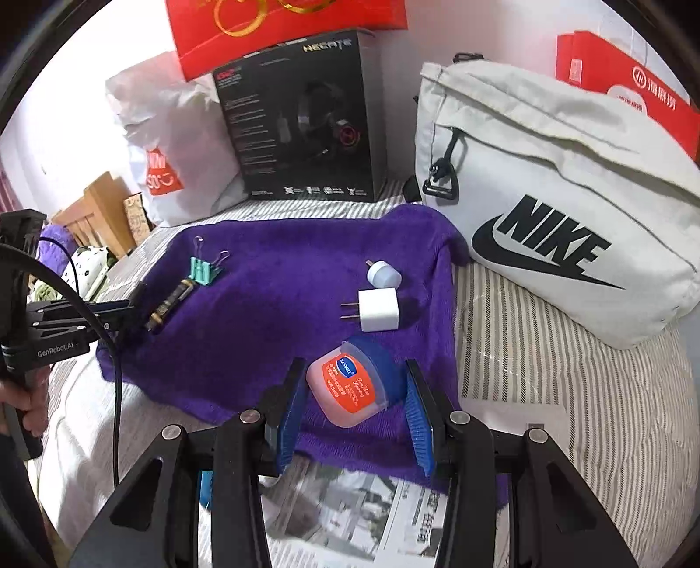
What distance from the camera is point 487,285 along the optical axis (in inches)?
9.28

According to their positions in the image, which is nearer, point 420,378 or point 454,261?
point 420,378

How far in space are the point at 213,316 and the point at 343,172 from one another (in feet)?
0.78

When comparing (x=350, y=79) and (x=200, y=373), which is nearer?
(x=200, y=373)

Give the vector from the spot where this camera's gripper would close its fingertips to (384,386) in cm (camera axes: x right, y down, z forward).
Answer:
(1.0, -0.2, -2.7)

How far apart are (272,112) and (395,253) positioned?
0.800ft

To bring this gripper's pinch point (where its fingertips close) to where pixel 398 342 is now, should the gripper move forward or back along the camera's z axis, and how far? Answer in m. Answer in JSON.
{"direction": "forward", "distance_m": 0.073}

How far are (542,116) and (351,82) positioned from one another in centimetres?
20.0

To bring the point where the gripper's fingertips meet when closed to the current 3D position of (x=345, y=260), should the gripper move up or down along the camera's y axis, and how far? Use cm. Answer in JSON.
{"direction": "up", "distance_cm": 7.3}

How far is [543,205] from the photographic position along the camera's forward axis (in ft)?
0.53

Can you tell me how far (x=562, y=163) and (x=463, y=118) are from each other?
93 millimetres

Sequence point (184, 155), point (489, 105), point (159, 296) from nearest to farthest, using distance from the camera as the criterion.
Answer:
point (489, 105) < point (159, 296) < point (184, 155)

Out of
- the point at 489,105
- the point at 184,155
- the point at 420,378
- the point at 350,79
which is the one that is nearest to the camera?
the point at 420,378

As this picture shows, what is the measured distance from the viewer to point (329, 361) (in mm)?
110

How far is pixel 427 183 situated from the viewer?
0.22 metres

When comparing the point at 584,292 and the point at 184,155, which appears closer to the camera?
the point at 584,292

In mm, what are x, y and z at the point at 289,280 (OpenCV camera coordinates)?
(-66, -17, 261)

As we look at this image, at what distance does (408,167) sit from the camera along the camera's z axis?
0.37 m

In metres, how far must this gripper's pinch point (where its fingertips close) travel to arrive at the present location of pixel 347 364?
0.03

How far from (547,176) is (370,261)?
17.3 centimetres

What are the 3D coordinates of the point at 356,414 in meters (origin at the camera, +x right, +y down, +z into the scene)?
(0.000, 0.047, 0.100)

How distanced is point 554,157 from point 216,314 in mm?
333

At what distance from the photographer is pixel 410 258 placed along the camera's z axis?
244mm

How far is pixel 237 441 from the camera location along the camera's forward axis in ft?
0.20

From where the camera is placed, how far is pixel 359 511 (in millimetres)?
129

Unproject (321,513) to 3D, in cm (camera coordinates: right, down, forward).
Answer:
(-2.2, 13.7, 13.0)

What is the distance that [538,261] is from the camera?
0.611ft
